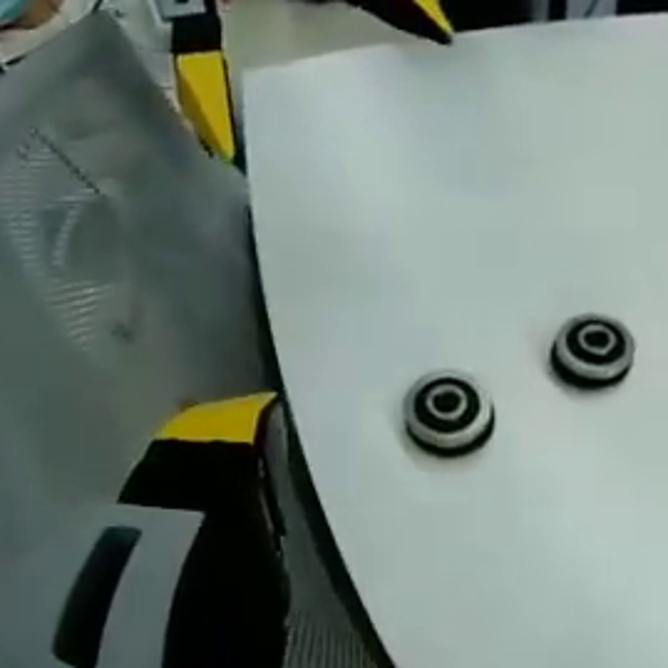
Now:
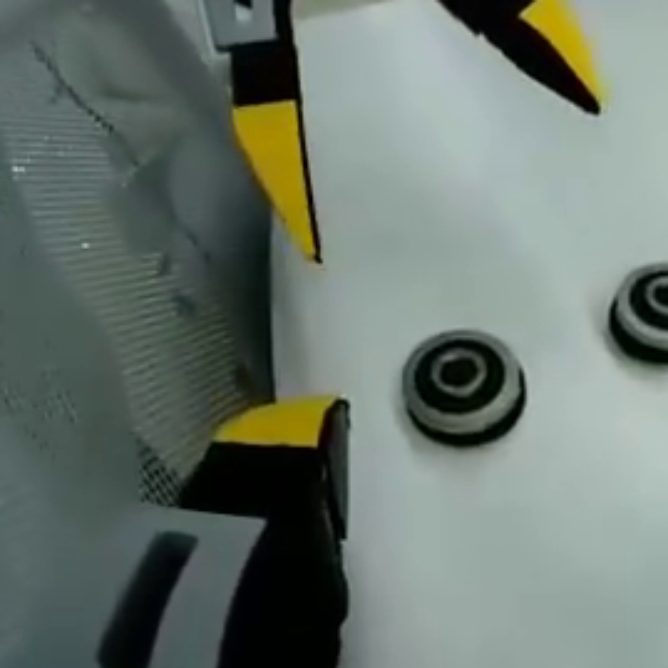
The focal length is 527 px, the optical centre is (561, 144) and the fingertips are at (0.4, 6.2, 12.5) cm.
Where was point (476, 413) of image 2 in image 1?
[460, 432]
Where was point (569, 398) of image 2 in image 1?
[525, 418]
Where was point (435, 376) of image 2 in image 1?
[429, 404]
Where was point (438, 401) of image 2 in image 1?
[432, 422]
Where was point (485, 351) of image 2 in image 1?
[464, 386]
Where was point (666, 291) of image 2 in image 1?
[594, 336]
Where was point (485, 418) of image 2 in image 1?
[467, 436]
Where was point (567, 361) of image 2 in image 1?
[520, 390]
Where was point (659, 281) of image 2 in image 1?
[588, 328]
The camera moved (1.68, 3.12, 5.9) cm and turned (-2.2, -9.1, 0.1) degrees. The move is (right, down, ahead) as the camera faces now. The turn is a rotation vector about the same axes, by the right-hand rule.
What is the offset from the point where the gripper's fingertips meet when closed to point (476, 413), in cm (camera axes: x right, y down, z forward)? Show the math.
In image 1: (460, 432)
Lens distortion: too large to triangulate
Estimated depth ≈ 15.4 cm
Right of the camera ≈ -2.8 cm
Down from the camera ≈ 8.7 cm
From the fingertips = (right, down, depth) - fingertips = (-2.8, 8.7, 15.4) - (0.4, 6.2, 12.5) = (-3.2, 2.5, 2.9) cm
Would the fingertips close on that exact spot? no
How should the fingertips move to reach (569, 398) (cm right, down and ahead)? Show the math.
In image 1: (525, 418)
Lens distortion: too large to triangulate
Estimated depth ≈ 17.8 cm
Right of the camera ≈ 0.3 cm
Down from the camera ≈ 9.3 cm
From the fingertips = (right, down, depth) - fingertips = (0.3, 9.3, 17.8) - (0.4, 6.2, 12.5) = (-0.1, 3.1, 5.3) cm
Would the fingertips close on that exact spot? no
